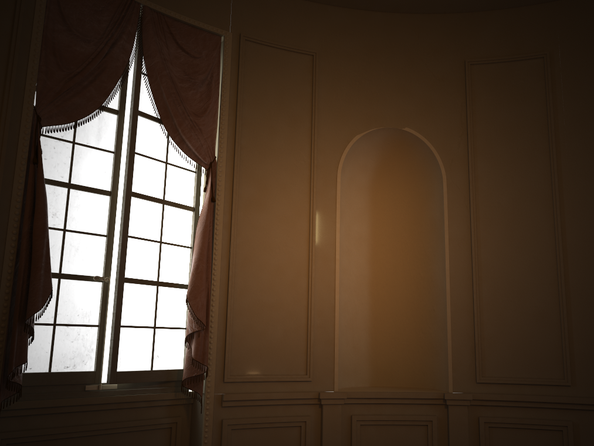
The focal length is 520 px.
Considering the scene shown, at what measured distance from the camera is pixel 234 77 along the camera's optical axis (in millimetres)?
4336

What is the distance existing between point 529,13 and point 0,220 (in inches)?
177

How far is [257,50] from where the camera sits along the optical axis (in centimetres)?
448

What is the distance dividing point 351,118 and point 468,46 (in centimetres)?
128

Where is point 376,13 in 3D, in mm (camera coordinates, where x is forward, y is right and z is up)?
(4840, 729, 1920)

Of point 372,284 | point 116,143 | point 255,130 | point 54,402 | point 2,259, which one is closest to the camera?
point 2,259

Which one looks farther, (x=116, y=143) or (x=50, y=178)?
(x=116, y=143)

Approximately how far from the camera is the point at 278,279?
4133 mm

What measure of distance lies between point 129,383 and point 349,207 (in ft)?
7.73

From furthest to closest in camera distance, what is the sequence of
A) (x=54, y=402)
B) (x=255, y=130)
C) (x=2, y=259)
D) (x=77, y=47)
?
(x=255, y=130) → (x=77, y=47) → (x=54, y=402) → (x=2, y=259)

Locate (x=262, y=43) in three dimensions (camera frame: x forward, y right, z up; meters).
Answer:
(4.49, -0.29, 1.51)

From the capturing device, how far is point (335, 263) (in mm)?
4281

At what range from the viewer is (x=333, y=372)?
4.08 metres

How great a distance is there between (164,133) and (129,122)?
0.96 feet

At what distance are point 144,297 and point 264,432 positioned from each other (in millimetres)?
1340

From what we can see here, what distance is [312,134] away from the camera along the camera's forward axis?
14.6 ft

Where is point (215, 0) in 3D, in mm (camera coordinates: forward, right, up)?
(4391, -664, 1815)

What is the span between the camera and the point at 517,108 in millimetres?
4488

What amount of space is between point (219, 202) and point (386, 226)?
1653 mm

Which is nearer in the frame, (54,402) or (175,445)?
(54,402)

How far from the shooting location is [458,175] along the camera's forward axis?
4.47 metres

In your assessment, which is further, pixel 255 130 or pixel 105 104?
pixel 255 130

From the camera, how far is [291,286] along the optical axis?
4153 mm
